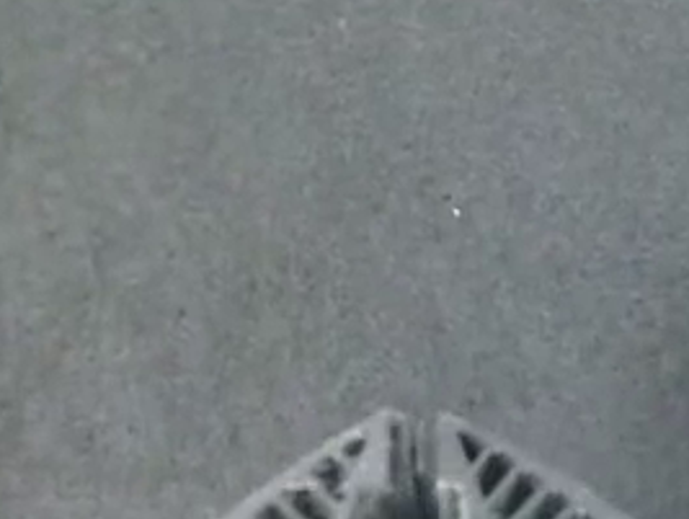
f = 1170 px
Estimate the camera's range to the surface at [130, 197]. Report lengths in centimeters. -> About 22.7 cm from the camera.
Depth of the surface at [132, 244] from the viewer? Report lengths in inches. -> 8.8 in or so.
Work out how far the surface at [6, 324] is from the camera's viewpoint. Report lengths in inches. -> 8.7 in or so.
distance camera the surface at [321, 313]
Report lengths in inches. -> Depth: 8.2 in.
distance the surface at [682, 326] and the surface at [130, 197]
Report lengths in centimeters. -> Looks like 10.5 cm.
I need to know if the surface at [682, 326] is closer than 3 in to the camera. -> No.
